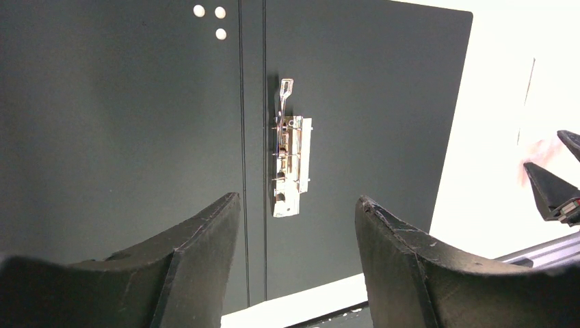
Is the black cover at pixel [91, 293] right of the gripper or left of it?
left
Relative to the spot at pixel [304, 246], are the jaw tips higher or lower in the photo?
higher
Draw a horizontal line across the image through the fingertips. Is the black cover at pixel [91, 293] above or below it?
below
